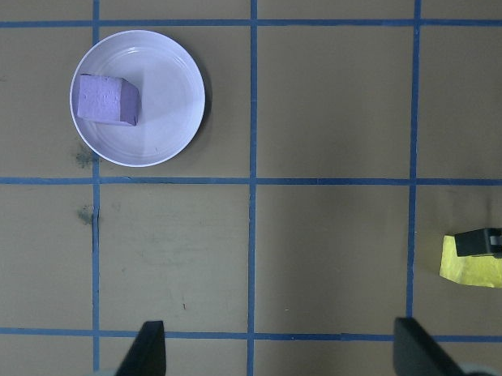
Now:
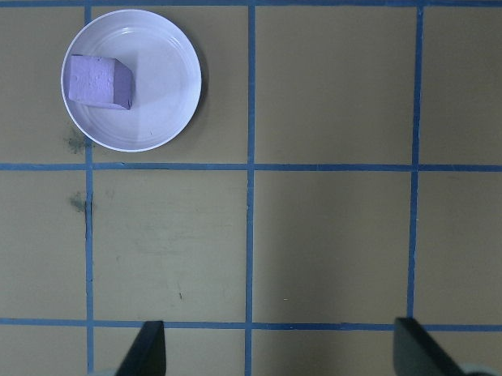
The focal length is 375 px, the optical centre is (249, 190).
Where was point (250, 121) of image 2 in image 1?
[252, 136]
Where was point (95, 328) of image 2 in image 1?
[101, 338]
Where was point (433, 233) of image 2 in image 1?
[431, 246]
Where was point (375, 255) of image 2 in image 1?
[375, 267]
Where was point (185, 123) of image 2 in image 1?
[189, 139]
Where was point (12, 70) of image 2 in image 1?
[23, 88]
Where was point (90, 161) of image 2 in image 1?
[97, 175]
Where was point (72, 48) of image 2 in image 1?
[81, 67]
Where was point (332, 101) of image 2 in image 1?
[332, 117]
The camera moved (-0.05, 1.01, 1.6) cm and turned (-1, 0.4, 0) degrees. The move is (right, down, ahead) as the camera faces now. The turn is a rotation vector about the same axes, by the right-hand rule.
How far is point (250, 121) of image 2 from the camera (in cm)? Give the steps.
In image 1: (252, 136)
Lens distortion: small
Without the rotation = (252, 136) rotated by (1, -0.4, 0) degrees = (249, 129)
Disparity in y = 129 - 121 = 8 px, too small to triangulate
Estimated depth: about 54.9 cm
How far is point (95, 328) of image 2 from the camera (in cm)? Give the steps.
In image 1: (101, 338)
Lens distortion: small
Without the rotation = (101, 338) rotated by (1, -0.4, 0) degrees = (99, 331)
Disparity in x = 99 - 95 = 4 px, too small to triangulate
Estimated depth: about 56.6 cm
